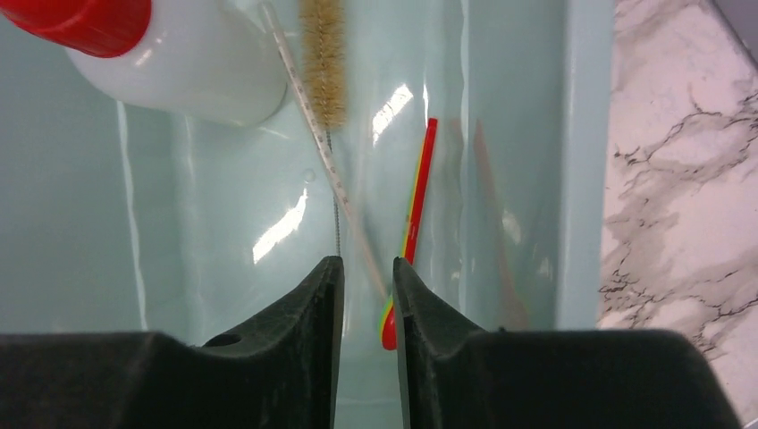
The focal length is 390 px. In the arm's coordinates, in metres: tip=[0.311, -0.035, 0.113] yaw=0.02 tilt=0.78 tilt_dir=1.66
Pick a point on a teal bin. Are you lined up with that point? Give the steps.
Teal bin: at (166, 221)
Going straight down, the gripper lands at: (383, 232)
Offset right in the image: about -0.130 m
Offset up in the image: about 0.009 m
Image right, in the arm's axes = (cos(yaw), sin(yaw)) = (cos(0.02), sin(0.02)) = (1.000, 0.020)
Image up, in the arm's axes = (-sin(yaw), cos(yaw)) = (-0.020, 1.000)
Move = offset right * image right + offset up * image up = -0.130 * (1.000, 0.020) + 0.009 * (-0.020, 1.000) = (-0.130, 0.006) m
Target = tip + move = (0.311, -0.035) + (-0.130, 0.006) = (0.181, -0.029) m
Length of the move = sqrt((-0.130)^2 + 0.006^2) = 0.130 m
Lined up (within 0.02 m)? 0.130 >= 0.02, so no
